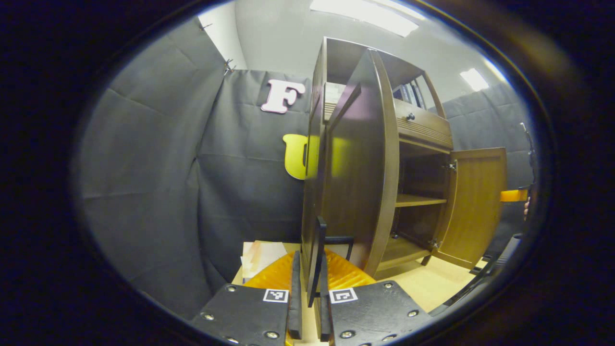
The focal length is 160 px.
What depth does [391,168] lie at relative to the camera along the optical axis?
3.90 inches

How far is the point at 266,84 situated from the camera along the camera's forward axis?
1.037 metres

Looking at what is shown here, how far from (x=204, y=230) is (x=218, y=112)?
89.4cm

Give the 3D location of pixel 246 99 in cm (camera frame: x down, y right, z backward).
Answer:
(-63.7, -45.8, -95.6)

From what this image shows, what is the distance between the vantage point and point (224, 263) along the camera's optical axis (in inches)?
30.04

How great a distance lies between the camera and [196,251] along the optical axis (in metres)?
0.600

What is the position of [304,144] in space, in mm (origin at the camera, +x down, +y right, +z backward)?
(-236, -20, -1058)

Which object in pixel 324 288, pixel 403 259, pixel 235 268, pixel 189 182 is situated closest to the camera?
pixel 324 288

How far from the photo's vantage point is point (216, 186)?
0.816m

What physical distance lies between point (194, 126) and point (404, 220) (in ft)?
4.745

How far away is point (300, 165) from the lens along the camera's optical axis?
1032mm

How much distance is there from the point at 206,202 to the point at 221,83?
1016mm

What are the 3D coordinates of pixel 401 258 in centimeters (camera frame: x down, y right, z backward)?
(44.8, 44.3, -50.8)

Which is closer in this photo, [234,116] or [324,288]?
[324,288]

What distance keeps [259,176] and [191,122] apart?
1.908 ft

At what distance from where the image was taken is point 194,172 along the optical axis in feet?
2.343

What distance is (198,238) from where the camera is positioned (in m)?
0.650

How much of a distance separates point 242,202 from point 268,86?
1.039 m

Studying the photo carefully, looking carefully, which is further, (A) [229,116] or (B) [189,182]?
(A) [229,116]

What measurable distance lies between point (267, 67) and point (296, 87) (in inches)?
70.71

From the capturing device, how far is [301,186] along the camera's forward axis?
39.84 inches

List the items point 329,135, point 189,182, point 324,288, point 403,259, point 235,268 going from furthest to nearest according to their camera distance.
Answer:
point 235,268 > point 189,182 > point 403,259 > point 329,135 > point 324,288

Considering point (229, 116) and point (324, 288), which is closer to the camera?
point (324, 288)
